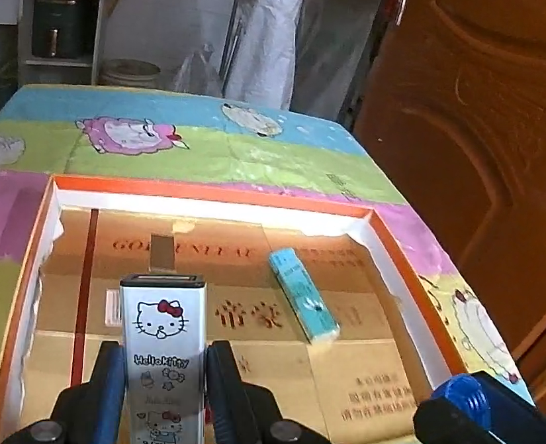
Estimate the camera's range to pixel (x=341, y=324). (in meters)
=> 0.297 m
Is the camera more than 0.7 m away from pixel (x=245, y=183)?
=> No
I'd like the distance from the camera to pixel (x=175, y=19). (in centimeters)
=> 182.3 cm
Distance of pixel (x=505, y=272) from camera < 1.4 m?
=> Yes
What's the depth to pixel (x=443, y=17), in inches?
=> 32.5 in
